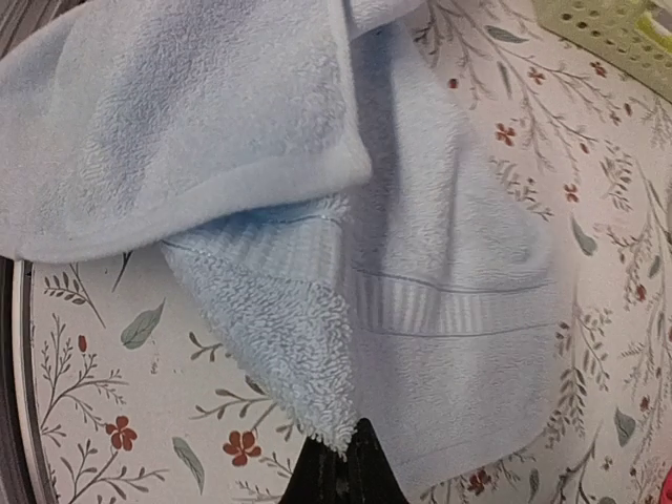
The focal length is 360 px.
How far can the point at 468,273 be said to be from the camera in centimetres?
13.3

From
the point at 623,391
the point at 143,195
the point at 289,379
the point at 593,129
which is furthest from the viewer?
the point at 593,129

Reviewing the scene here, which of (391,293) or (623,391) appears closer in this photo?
(391,293)

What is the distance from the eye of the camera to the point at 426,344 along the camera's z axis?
12.7 cm

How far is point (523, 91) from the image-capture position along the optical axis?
190mm

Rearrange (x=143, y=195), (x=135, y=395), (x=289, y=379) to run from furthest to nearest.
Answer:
1. (x=135, y=395)
2. (x=143, y=195)
3. (x=289, y=379)

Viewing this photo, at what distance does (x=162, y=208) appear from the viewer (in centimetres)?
11.6

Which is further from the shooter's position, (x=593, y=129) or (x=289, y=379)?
(x=593, y=129)

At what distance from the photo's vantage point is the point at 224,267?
111 mm

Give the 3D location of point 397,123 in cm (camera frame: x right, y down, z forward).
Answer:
(2.4, -5.1, 13.7)

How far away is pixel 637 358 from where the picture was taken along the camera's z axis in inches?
6.66

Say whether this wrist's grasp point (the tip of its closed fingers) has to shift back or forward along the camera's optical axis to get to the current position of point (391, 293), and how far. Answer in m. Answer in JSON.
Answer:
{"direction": "forward", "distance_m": 0.032}

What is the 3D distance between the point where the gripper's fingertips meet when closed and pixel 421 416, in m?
0.046

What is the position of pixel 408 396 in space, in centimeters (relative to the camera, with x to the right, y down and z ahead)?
(2.7, 5.5, 12.5)

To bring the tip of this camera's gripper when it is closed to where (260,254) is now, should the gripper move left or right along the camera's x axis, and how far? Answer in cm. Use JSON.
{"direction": "left", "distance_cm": 2.6}

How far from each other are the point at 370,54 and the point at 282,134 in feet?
0.210

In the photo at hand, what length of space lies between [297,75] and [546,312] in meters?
0.157

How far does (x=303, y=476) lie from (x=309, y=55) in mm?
130

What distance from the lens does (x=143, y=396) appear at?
0.144 m

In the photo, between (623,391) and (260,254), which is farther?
(623,391)

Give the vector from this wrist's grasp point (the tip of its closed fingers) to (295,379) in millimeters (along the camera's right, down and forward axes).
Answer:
(-13, -16, 3)

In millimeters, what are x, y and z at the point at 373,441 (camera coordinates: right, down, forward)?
(9, 46, 77)

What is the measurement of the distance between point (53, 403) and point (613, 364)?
0.324 metres

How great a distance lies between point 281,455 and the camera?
146mm

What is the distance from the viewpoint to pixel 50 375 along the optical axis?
139 mm

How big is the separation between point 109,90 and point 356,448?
0.515ft

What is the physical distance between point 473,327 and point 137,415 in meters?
0.159
